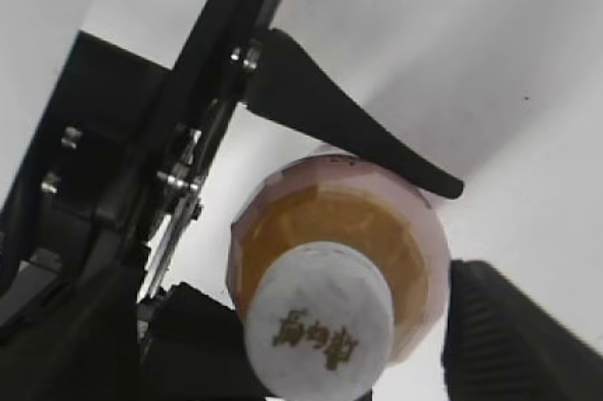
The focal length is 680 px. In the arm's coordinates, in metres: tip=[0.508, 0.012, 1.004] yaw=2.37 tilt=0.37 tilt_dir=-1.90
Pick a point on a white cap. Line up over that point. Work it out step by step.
White cap: at (319, 313)
Going straight down, the gripper lands at: (303, 295)
Error right in the picture ≈ 0.003 m
Error up in the picture ≈ -0.004 m
Picture right, in the arm's axes = (cos(yaw), sin(yaw)) = (cos(2.37), sin(2.37)) = (-0.717, 0.697)
Picture up, in the arm's axes = (-sin(yaw), cos(yaw)) = (-0.697, -0.717)
Move = error right × picture right + error up × picture up = 0.003 × (-0.717, 0.697) + (-0.004) × (-0.697, -0.717) = (0.001, 0.005) m
Goal = tip + move = (0.508, 0.012) + (0.001, 0.005) = (0.509, 0.017) m
Distance to move = √(0.001² + 0.005²) = 0.005 m
Lined up before the move (within 0.02 m)? 0.005 < 0.02, so yes
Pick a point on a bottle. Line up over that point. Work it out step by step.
Bottle: at (339, 254)
Going straight down, the gripper lands at: (303, 295)
Error right in the picture ≈ 0.006 m
Error up in the picture ≈ 0.006 m
Picture right, in the arm's axes = (cos(yaw), sin(yaw)) = (cos(2.37), sin(2.37)) = (-0.717, 0.697)
Picture up, in the arm's axes = (-sin(yaw), cos(yaw)) = (-0.697, -0.717)
Move = error right × picture right + error up × picture up = 0.006 × (-0.717, 0.697) + 0.006 × (-0.697, -0.717) = (-0.008, 0.000) m
Goal = tip + move = (0.508, 0.012) + (-0.008, 0.000) = (0.500, 0.012) m
Distance to move = √((-0.008)² + 0.000²) = 0.008 m
Lined up before the move (within 0.02 m)? 0.008 < 0.02, so yes
